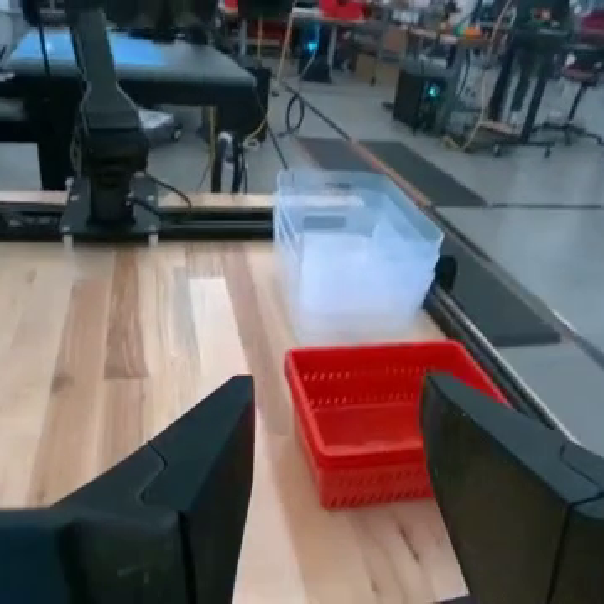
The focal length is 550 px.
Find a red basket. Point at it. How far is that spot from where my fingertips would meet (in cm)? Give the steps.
Where the fingertips would meet: at (340, 402), depth ≈ 10.9 cm
Red basket: at (354, 383), depth ≈ 45.9 cm
Forward = object depth − fingertip depth = 45.9 − 10.9 = 35.0 cm
Right of the fingertips ≈ 4.6 cm
Down from the fingertips ≈ 4.4 cm
Distance = √(forward² + right² + down²) = √(35.0² + 4.6² + 4.4²) = 35.6 cm
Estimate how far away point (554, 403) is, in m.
1.938
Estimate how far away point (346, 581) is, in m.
0.348
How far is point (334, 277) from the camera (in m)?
0.549
